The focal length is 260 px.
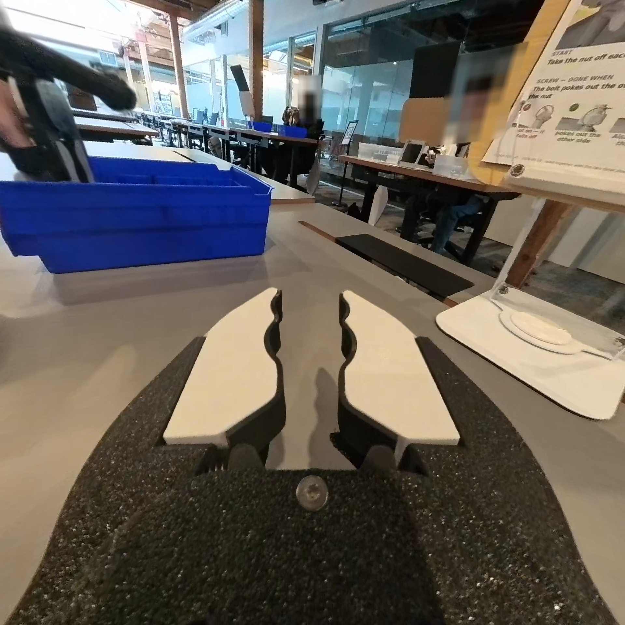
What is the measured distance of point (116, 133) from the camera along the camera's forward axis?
85.76 inches

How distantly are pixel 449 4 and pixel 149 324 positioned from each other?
5.086 metres

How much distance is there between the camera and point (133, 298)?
0.290m

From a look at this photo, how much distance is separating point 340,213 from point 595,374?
0.601 m

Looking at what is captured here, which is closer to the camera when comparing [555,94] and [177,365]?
[177,365]

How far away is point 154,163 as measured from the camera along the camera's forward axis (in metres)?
0.446

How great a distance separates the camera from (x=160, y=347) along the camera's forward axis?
0.235m

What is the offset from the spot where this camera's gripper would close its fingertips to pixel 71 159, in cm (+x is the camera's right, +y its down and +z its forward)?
(-29.6, -17.8, 17.9)

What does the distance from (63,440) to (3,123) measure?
33.2 cm

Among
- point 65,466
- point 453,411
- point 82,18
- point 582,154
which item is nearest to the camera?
point 453,411

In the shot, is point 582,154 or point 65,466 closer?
point 65,466

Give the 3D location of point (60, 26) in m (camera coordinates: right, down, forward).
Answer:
(-4.421, -5.027, 4.604)

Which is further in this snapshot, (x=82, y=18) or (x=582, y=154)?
(x=82, y=18)

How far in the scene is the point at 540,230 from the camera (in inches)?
74.30

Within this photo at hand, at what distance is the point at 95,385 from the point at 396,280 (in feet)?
1.246

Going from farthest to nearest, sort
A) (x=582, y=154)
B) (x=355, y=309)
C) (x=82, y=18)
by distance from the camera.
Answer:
(x=82, y=18), (x=582, y=154), (x=355, y=309)

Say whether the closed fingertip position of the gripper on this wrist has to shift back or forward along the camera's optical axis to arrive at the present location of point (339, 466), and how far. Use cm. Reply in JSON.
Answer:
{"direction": "forward", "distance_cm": 2.6}

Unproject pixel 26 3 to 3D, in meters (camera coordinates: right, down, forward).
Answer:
(-4.664, -5.035, 4.277)

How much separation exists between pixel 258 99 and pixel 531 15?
369.2 cm

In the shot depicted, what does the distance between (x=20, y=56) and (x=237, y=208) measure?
24.1 cm

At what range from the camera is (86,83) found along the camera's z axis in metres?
0.286

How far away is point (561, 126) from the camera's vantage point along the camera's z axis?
0.264 metres

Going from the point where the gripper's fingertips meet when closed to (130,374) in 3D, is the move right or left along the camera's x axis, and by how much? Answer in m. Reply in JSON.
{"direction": "left", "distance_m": 0.144}

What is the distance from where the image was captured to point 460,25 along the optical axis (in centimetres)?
319.2

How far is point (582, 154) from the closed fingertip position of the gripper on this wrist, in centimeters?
31.6

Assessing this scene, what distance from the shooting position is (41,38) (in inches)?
177.80

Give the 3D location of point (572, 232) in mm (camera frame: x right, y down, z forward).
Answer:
(2655, -813, 2679)
